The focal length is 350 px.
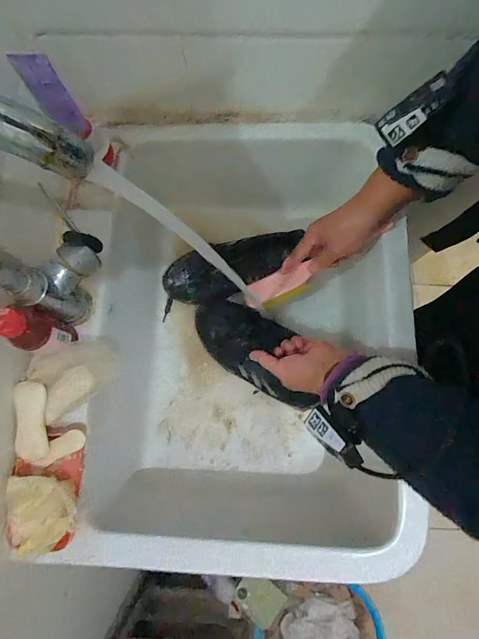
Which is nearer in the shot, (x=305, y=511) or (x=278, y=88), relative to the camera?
(x=278, y=88)

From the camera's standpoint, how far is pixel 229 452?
564 millimetres

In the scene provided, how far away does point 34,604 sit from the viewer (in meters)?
0.73

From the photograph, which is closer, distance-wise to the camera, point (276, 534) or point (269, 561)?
point (269, 561)

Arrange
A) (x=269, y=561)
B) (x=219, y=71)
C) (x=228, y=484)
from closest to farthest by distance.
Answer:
(x=269, y=561) < (x=219, y=71) < (x=228, y=484)

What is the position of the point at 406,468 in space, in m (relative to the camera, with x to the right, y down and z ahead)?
(0.154, 0.137, 0.318)

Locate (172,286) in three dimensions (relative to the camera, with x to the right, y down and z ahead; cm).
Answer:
(-11.7, -5.8, 60.2)

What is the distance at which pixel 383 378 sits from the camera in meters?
0.35

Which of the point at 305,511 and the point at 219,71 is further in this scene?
the point at 305,511

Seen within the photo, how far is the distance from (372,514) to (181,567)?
28.1cm

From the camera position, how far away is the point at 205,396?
0.59 meters

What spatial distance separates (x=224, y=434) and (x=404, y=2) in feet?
1.97

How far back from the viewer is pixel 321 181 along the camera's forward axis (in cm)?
56.2

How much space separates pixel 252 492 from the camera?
21.14 inches

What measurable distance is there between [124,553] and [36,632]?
0.55 metres

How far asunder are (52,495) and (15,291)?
22.0 cm

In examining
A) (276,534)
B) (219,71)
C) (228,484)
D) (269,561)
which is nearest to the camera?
(269,561)

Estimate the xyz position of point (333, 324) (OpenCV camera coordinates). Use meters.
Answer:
(0.152, 0.008, 0.561)

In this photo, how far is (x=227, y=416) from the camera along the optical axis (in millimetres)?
585

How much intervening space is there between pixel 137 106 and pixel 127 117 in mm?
26

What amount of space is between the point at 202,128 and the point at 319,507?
591mm

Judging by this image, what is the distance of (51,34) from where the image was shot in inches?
15.84

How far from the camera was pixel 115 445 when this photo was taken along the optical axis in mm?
537
